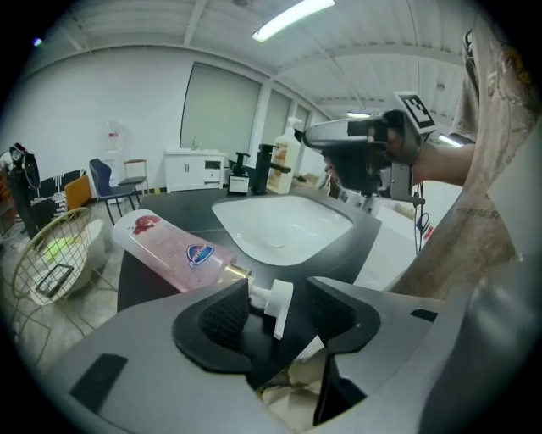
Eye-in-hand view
Query: Tell me which of pixel column 236, row 109 and the bottle @ column 174, row 251 sits nearer to the lens.
Result: the bottle @ column 174, row 251
Query: At what distance from the camera does pixel column 257, row 232 appear?
Result: 29.9 cm
Query: Find the depth of pixel column 311, row 273.
Result: 18.6 cm
Query: Guess how far pixel column 335, row 213 is from the lens.
Result: 49.5 cm
Query: For this image, determine the depth of pixel column 229, row 129.
Result: 244.6 cm
Query: I'd like to know how much farther pixel column 237, row 169 is than pixel column 366, row 176 from where the camera is.
Result: 24.7 cm
